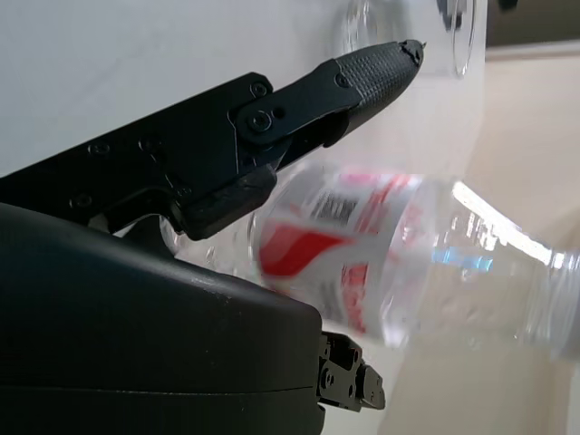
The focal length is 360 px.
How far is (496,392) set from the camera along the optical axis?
0.630 m

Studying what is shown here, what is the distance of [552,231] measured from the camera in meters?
0.718

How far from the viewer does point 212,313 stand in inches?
2.50

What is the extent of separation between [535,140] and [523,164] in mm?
65

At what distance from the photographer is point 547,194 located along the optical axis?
0.747 meters

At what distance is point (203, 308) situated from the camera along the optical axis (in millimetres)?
62

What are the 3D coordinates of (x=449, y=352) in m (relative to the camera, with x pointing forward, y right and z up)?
(0.679, 0.292, -0.256)

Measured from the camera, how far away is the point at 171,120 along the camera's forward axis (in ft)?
0.252

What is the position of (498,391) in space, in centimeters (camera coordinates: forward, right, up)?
(63.0, 36.0, -31.0)

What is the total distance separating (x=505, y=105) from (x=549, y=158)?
168 millimetres

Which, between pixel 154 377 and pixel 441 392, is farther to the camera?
pixel 441 392

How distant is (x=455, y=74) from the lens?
56.5 centimetres

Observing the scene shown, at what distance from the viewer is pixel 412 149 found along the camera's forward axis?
457 mm

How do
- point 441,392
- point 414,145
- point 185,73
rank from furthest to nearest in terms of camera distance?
1. point 441,392
2. point 414,145
3. point 185,73

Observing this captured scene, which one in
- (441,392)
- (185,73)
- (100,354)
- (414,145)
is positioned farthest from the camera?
(441,392)

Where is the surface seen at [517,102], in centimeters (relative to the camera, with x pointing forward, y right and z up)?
(84.0, 52.5, 27.5)

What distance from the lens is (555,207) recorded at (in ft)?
2.402

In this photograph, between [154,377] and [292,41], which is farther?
[292,41]

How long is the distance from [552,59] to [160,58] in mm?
1011

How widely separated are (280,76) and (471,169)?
735mm

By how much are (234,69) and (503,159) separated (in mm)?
802

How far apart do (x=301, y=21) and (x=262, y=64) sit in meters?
0.048

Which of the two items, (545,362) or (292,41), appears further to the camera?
(545,362)
